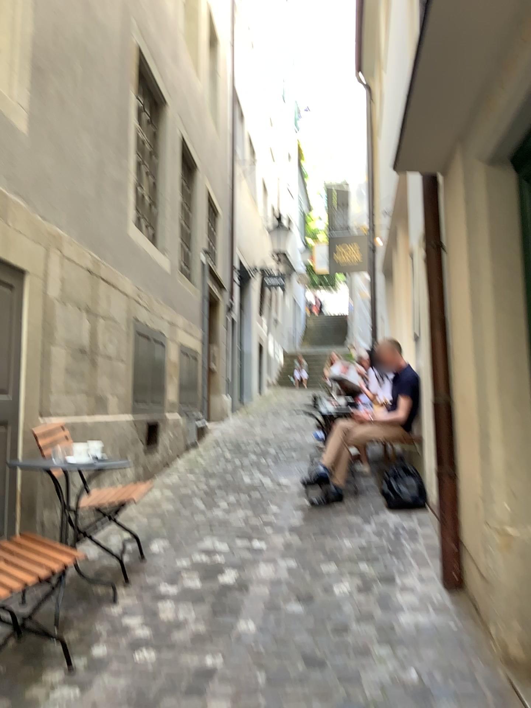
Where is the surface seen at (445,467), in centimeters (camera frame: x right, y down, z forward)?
(97, 62, 319)

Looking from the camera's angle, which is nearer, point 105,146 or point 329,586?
point 329,586

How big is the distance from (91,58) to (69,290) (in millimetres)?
1746

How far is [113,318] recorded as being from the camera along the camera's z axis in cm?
481

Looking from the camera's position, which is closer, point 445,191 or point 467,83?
point 467,83

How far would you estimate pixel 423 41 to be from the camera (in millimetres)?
2105

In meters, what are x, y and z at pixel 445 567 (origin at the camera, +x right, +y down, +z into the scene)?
(0.95, 1.15, 3.14)

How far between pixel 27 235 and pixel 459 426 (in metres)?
2.60

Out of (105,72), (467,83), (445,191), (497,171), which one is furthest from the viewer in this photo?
(105,72)

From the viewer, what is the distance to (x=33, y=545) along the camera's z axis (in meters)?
2.67

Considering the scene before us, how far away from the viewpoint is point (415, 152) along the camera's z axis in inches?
116

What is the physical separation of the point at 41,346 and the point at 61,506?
102 cm

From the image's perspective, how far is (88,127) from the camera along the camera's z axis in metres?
4.28

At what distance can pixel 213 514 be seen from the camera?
15.5 feet

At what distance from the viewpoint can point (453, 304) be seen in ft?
10.1

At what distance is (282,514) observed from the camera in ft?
15.6

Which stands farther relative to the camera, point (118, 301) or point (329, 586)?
point (118, 301)

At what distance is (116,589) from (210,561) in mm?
681

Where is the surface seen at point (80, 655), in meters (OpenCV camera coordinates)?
(-0.79, 1.29, 2.51)

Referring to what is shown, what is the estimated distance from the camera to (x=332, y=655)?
8.28ft

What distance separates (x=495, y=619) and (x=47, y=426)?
7.54 feet

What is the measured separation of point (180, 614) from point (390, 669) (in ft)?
3.54

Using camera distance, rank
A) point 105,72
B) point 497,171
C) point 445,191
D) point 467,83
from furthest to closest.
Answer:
point 105,72 > point 445,191 > point 497,171 > point 467,83
